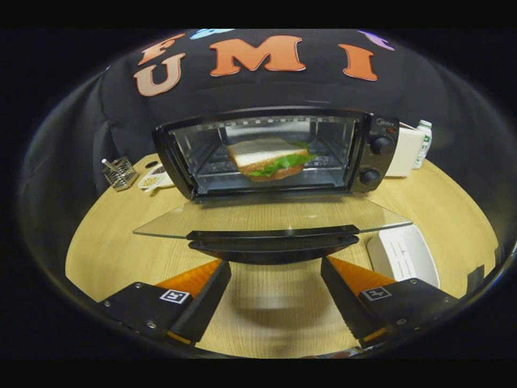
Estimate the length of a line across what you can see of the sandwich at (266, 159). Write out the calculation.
Real size ≈ 12.0 cm
Edges: (235, 164), (309, 153)
Size in pixels = √((309 − 235)² + (164 − 153)²) = 75 px
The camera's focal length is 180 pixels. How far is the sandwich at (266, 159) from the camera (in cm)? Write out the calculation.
Distance from the camera = focal length × real size ÷ size in pixels = 180 × 12.0 ÷ 75 = 28.8 cm
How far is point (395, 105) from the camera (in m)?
0.60
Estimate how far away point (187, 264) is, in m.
0.22
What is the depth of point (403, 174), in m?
0.36
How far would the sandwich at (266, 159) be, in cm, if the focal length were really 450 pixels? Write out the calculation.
Distance from the camera = focal length × real size ÷ size in pixels = 450 × 12.0 ÷ 75 = 72.0 cm
